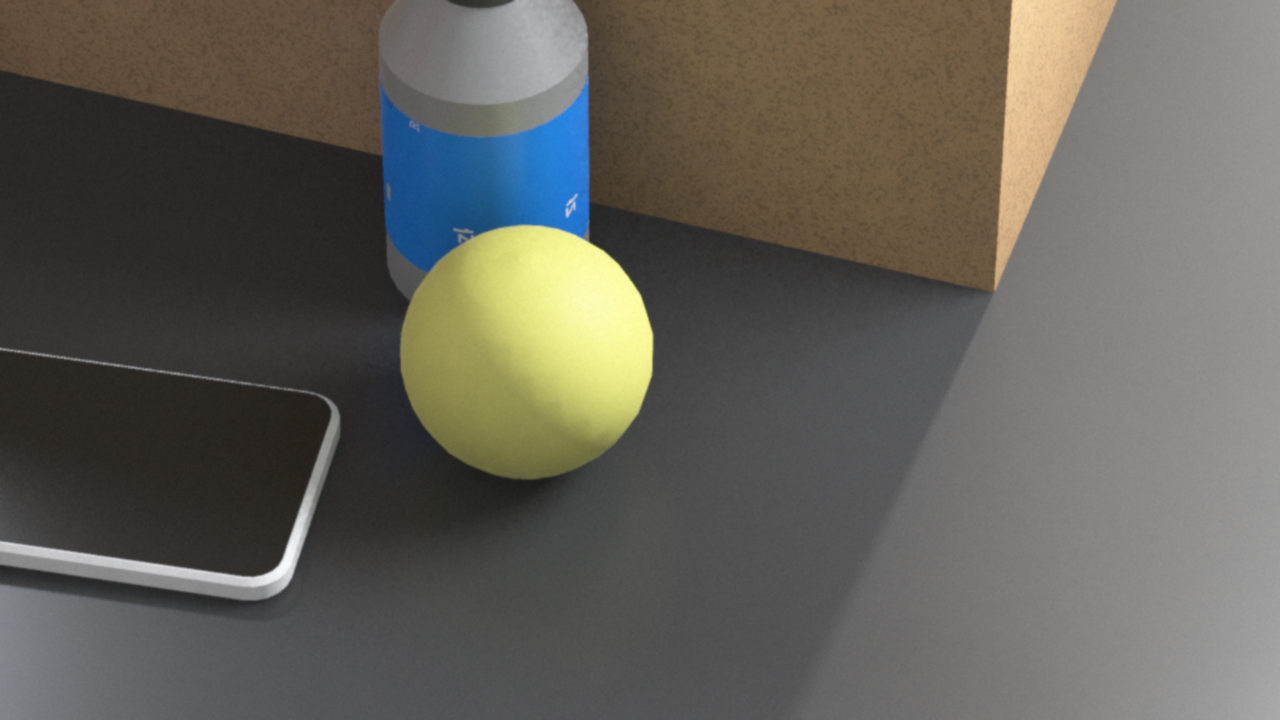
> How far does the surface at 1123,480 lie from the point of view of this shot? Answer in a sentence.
The photo places the surface at 1123,480 at a depth of 1.5 m.
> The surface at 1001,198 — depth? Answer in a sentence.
From where the picture was taken, the surface at 1001,198 is about 1.5 m away.
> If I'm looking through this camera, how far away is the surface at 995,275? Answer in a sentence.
Looking through the camera, the surface at 995,275 is about 1.5 m away.
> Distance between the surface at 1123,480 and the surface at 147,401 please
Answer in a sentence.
The surface at 1123,480 and the surface at 147,401 are 0.3 m apart.
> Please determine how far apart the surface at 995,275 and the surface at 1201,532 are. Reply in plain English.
Straight-line distance, the surface at 995,275 to the surface at 1201,532: 0.1 m.
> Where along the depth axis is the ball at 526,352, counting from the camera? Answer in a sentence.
The scene depth at the ball at 526,352 is 1.4 m.
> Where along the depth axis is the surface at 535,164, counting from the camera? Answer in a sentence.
The photo places the surface at 535,164 at a depth of 1.5 m.
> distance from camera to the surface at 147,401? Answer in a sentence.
The range from the camera to the surface at 147,401 is 1.5 m.
